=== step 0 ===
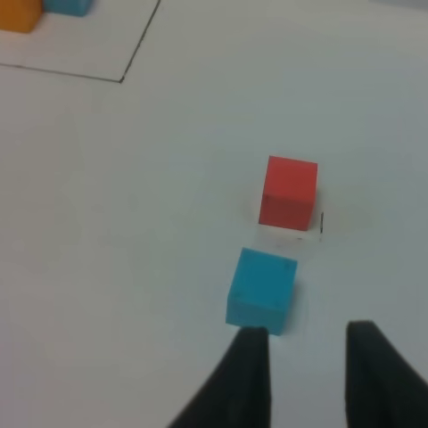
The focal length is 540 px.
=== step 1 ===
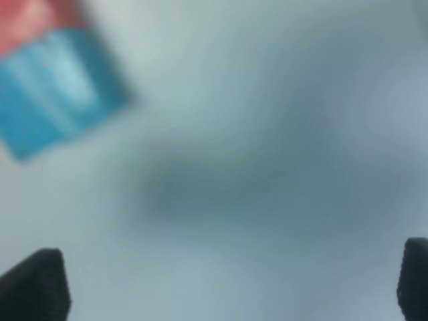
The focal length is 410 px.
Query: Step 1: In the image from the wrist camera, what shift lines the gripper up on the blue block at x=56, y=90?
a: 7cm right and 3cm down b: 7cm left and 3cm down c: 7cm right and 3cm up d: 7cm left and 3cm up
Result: d
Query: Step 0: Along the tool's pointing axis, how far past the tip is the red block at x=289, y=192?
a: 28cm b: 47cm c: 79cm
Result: a
